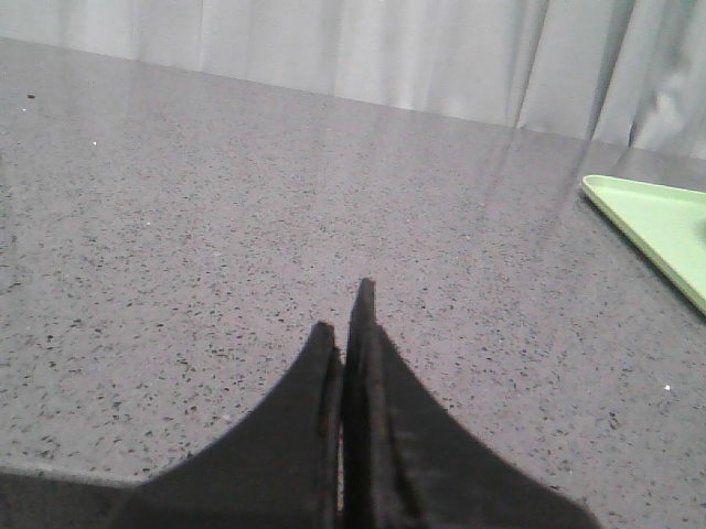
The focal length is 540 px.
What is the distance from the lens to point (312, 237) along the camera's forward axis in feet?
1.135

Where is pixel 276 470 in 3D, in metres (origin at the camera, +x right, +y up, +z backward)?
(-0.009, -0.027, -0.064)

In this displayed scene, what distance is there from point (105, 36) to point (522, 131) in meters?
0.577

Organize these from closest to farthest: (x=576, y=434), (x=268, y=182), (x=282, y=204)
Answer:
(x=576, y=434)
(x=282, y=204)
(x=268, y=182)

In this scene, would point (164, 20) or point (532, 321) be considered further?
point (164, 20)

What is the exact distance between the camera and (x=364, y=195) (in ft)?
1.399

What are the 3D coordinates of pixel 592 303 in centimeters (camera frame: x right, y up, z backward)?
(14.4, -3.8, -32.7)

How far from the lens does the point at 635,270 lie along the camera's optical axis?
1.249 feet

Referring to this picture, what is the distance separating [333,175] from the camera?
0.457m

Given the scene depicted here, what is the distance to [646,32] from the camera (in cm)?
70.4

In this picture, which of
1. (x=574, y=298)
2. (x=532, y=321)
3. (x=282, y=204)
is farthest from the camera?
(x=282, y=204)

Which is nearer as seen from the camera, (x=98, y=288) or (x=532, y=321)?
(x=98, y=288)

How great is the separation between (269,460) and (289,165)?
0.407m

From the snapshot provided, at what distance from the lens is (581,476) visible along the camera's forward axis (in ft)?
0.668

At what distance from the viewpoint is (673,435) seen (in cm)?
23.2

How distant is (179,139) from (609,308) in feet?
1.196

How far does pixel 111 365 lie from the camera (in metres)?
0.215

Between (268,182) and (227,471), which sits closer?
(227,471)

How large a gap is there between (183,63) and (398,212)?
1.565ft

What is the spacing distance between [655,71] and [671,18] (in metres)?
0.068

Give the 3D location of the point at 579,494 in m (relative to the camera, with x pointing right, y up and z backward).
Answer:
(0.081, -0.091, -0.196)

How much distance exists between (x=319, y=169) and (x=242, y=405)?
28.6cm

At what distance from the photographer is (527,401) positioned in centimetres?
23.7
